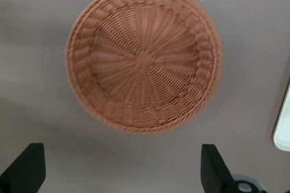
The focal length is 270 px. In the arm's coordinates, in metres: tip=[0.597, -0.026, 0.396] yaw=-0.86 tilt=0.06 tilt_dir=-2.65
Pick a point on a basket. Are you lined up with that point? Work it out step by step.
Basket: pixel (143, 58)
Spot straight below the gripper: (140, 45)
Offset right in the picture ≈ 0.006 m
Offset up in the picture ≈ -0.027 m
Picture right, in the arm's axes = (cos(yaw), sin(yaw)) = (cos(-0.86), sin(-0.86)) = (0.652, -0.758)
Picture up, in the arm's axes = (-sin(yaw), cos(yaw)) = (0.758, 0.652)
Move = offset right · picture right + offset up · picture up = 0.006 · (0.652, -0.758) + (-0.027) · (0.758, 0.652) = (-0.017, -0.022) m
New position = tip + move = (0.597, -0.026) + (-0.017, -0.022) = (0.580, -0.048) m
Distance to move = √((-0.017)² + (-0.022)²) = 0.028 m
Lined up (within 0.02 m)? 0.028 ≥ 0.02, so no
